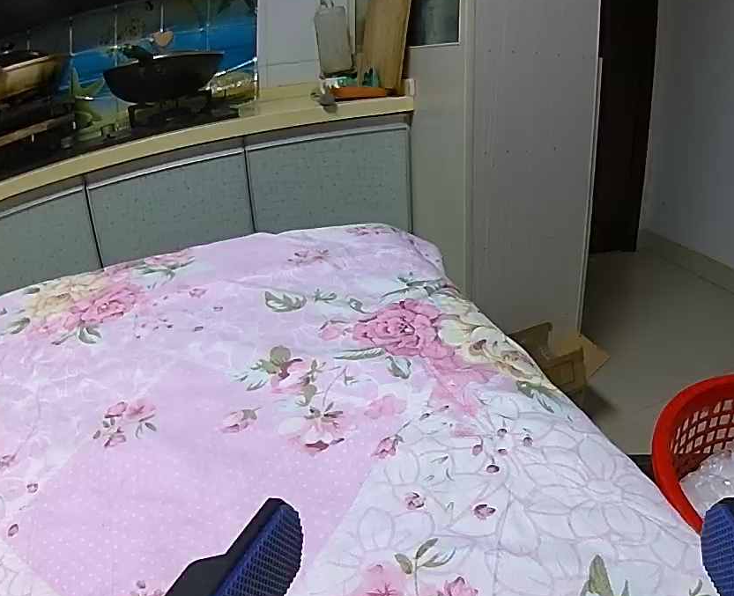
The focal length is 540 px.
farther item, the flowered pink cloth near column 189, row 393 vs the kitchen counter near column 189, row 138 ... The kitchen counter.
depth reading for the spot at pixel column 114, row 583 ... 8.1 inches.
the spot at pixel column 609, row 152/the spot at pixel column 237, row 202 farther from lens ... The spot at pixel column 609, row 152.
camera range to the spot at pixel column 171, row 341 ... 15.7 inches.
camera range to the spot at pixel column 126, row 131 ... 48.4 inches.
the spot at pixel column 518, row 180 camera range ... 41.3 inches.
